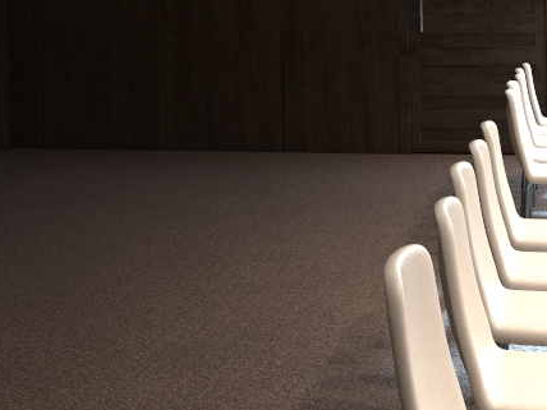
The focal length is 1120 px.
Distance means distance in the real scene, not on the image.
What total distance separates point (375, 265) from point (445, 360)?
3.61m

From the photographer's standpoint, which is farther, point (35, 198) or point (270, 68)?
point (270, 68)

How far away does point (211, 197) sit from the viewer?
8230mm

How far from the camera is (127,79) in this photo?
424 inches

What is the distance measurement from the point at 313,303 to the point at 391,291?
325 centimetres

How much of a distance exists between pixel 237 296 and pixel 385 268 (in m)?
3.34

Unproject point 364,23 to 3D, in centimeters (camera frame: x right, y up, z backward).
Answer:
(83, 163, -1006)

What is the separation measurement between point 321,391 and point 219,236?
8.94 ft

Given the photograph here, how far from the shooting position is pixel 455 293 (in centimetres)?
270

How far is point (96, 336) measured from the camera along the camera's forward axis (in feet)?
16.3

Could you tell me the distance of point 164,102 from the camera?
10.7 metres

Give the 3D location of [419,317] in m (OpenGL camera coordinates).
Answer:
(0.31, -0.23, -2.44)

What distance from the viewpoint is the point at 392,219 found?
24.0ft

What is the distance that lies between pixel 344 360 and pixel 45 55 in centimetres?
715

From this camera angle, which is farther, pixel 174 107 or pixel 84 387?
pixel 174 107

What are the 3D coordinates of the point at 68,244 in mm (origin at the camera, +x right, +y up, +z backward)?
(-1209, -223, -6760)

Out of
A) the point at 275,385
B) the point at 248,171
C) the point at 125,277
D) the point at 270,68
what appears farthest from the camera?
the point at 270,68

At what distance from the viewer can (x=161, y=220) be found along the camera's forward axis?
24.4 feet

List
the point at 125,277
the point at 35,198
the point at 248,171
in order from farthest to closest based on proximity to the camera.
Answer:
the point at 248,171, the point at 35,198, the point at 125,277

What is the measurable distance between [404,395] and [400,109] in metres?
8.12

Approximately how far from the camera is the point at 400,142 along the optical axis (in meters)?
10.2

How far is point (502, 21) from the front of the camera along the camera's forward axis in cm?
978

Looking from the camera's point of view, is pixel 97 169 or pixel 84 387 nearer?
pixel 84 387
